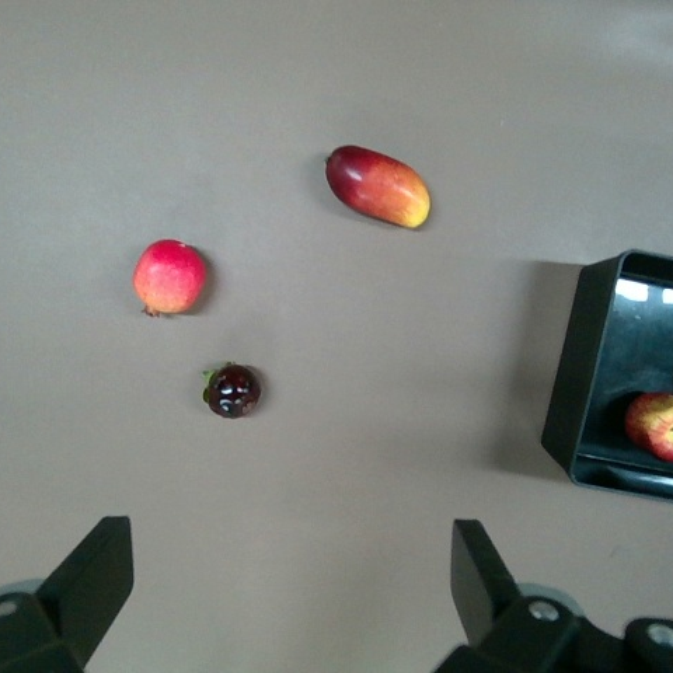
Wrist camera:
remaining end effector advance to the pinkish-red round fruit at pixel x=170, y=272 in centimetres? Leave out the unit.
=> 41.1
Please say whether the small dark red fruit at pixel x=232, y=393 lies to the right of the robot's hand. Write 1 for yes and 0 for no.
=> 0
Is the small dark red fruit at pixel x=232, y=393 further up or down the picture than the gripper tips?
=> up
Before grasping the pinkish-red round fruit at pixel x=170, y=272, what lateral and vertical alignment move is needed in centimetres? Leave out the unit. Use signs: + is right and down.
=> -15.2, -9.9
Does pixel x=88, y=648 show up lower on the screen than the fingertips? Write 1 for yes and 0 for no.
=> 1
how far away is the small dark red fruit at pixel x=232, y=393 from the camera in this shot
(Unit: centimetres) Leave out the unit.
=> 59.5
